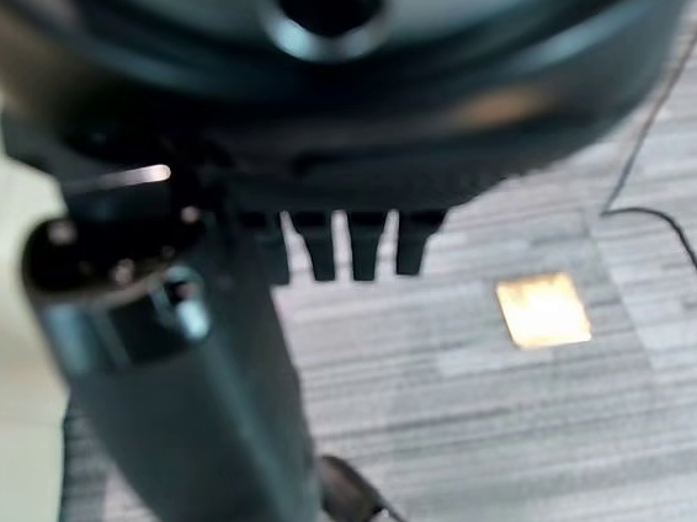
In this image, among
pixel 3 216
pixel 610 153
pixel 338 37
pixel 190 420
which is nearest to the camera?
pixel 338 37

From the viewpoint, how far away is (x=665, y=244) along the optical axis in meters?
0.593

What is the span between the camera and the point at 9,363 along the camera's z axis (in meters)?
0.458

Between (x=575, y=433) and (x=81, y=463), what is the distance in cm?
72.0

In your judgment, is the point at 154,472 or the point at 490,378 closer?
the point at 154,472

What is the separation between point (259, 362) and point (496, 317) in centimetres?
56.8

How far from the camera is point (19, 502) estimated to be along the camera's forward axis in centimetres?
42.7

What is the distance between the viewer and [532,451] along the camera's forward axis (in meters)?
0.493

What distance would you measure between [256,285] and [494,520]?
553mm

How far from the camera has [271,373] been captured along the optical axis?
8.3 cm

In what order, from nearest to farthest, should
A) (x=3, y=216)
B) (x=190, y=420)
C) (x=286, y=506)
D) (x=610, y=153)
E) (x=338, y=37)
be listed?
1. (x=338, y=37)
2. (x=190, y=420)
3. (x=286, y=506)
4. (x=3, y=216)
5. (x=610, y=153)

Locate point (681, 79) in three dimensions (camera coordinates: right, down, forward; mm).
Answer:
(658, -358, 731)

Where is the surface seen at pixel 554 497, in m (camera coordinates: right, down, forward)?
(0.273, 0.313, 0.467)

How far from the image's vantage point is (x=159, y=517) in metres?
0.083

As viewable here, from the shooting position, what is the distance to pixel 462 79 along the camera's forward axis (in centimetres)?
5.1

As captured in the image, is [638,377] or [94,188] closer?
[94,188]

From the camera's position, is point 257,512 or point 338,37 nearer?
point 338,37

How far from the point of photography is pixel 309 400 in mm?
570

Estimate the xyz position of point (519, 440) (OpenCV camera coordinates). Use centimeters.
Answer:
(23.9, 25.2, 50.2)

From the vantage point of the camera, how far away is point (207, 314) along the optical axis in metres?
0.067

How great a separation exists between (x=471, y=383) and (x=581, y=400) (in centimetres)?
15.3

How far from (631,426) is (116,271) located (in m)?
0.643

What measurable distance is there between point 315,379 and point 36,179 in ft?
1.625
